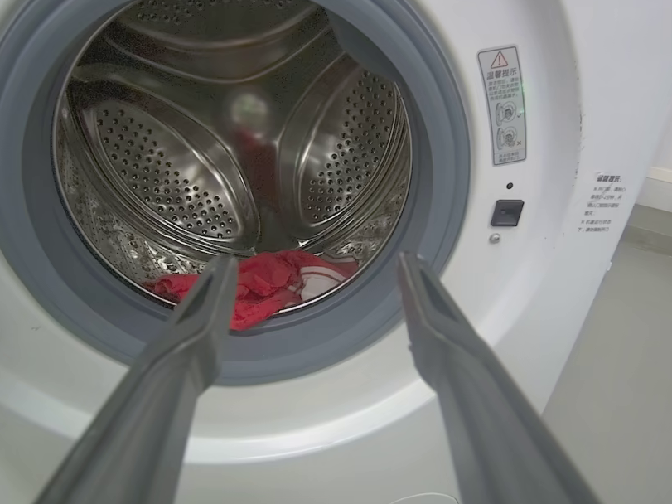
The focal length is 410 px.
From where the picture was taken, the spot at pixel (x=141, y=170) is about 65cm away.
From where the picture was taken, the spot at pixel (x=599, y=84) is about 26cm away.
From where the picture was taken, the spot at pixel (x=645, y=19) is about 25cm away.
